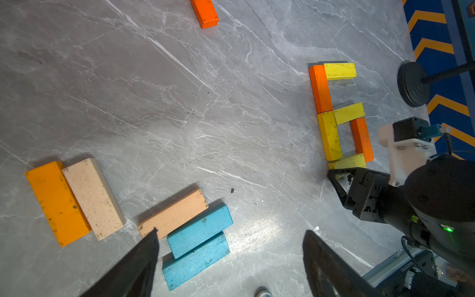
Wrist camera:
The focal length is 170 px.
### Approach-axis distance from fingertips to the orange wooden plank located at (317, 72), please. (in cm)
roughly 29.5 cm

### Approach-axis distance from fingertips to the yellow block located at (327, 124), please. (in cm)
roughly 24.8 cm

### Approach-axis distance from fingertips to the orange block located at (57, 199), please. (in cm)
roughly 7.9 cm

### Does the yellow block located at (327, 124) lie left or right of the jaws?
right

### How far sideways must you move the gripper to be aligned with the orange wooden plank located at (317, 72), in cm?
17.0 cm right

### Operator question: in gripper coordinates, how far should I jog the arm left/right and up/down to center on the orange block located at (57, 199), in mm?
197 mm left, 47 mm down

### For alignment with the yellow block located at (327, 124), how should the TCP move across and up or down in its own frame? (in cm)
18.8 cm right, 2.4 cm down

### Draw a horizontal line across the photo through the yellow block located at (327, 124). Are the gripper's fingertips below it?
yes

